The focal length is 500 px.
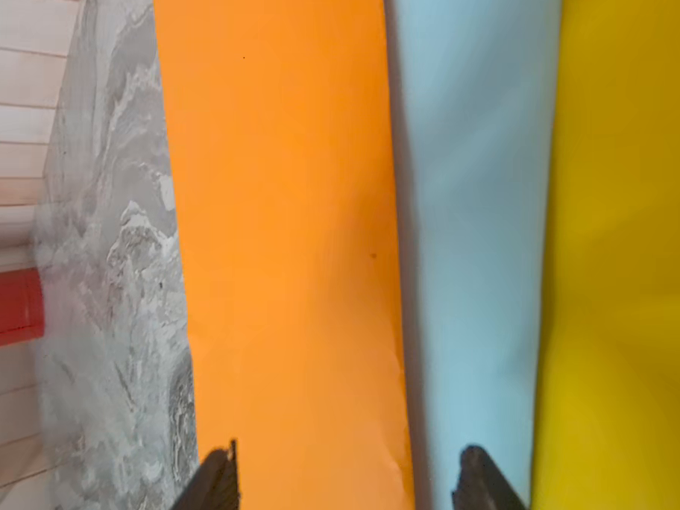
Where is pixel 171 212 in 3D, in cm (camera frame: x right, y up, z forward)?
(-10.4, 2.6, 31.1)

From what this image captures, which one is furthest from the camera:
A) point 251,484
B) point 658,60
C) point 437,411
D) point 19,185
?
point 19,185

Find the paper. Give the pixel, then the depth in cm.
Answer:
(282,125), 15.2 cm

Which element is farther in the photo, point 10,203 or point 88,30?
point 10,203

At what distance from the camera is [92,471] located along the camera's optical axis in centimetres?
56.0

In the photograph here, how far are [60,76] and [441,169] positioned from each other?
0.521m

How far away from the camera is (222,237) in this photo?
0.639 feet

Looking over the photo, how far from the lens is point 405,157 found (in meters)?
0.126

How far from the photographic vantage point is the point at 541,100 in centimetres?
10.4

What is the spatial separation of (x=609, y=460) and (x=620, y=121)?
65mm

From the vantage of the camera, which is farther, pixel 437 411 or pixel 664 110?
pixel 437 411

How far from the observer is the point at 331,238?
14.4 centimetres

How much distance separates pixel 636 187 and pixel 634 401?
39mm

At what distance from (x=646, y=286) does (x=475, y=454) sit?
1.73 inches

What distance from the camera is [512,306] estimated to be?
117mm

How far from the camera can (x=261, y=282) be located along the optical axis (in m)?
0.177

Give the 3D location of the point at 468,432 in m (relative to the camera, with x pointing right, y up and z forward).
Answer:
(0.032, -0.040, 0.129)

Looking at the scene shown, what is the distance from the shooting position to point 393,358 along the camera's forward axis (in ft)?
0.447
